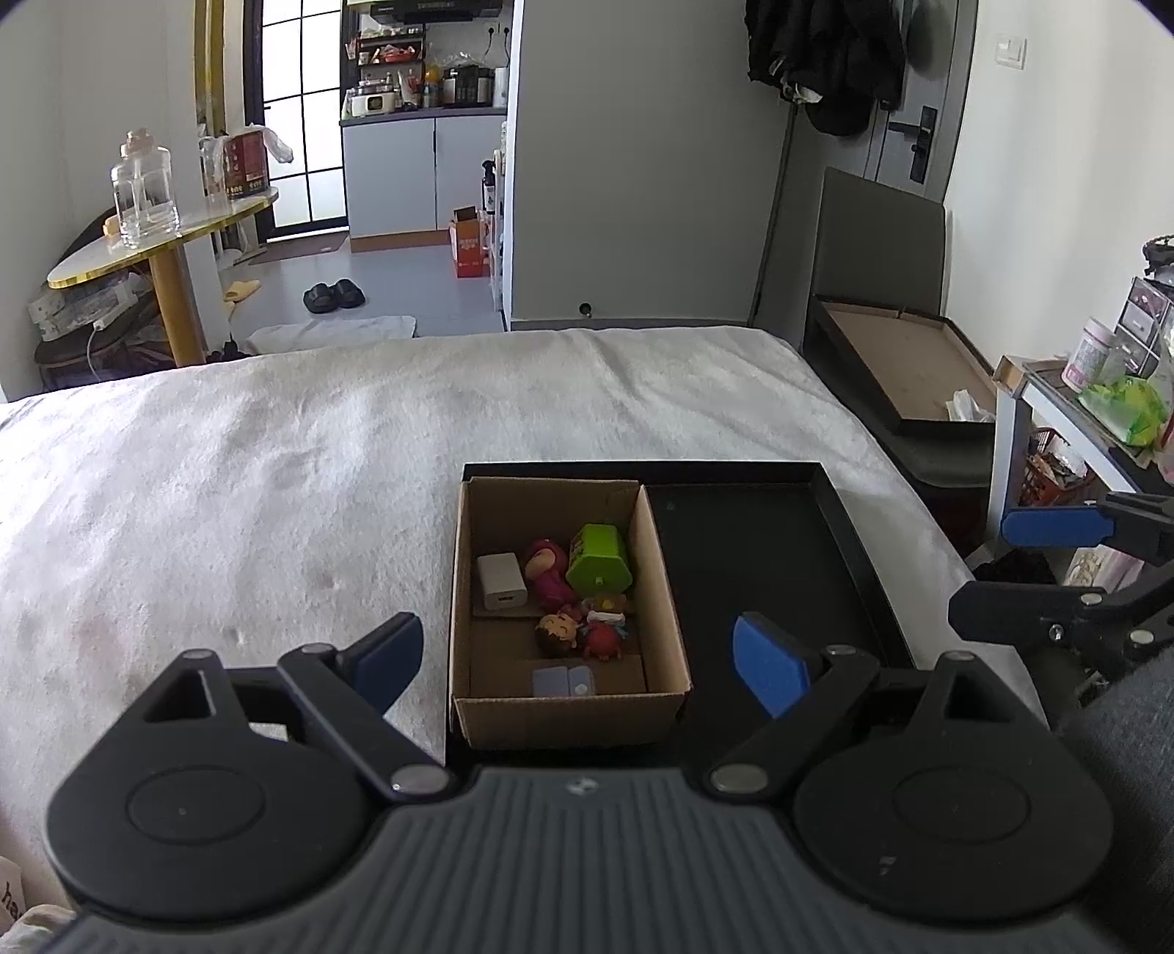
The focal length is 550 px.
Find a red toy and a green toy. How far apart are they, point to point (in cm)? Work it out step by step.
Red toy: at (604, 641), depth ≈ 41.4 cm
Green toy: at (600, 560), depth ≈ 43.8 cm
Gap in the image plane ≈ 6.1 cm
Depth gap = 43.8 - 41.4 = 2.4 cm
Distance = √(gap in the image plane² + depth gap²) = √(6.1² + 2.4²) = 6.6 cm
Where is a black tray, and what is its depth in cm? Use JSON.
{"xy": [778, 558], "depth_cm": 52.3}
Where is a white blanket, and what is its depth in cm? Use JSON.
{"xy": [257, 478], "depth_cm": 57.0}
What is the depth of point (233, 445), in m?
0.61
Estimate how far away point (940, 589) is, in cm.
49.1
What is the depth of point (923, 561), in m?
0.52
